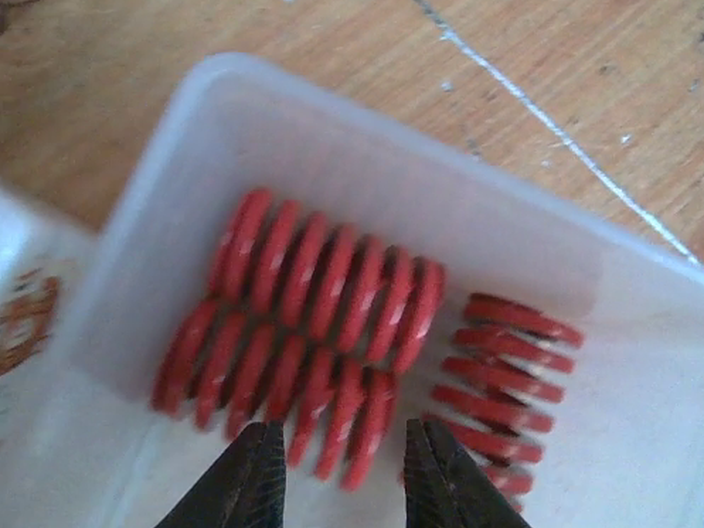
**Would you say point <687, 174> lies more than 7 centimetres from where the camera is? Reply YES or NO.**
YES

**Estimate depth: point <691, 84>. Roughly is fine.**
17 centimetres

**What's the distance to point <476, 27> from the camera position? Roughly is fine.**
17 centimetres

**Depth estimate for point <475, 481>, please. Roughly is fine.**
7 centimetres

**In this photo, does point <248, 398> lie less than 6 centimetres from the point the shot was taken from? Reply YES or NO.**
NO

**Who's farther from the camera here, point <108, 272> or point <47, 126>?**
Point <47, 126>

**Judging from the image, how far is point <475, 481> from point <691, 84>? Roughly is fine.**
16 centimetres

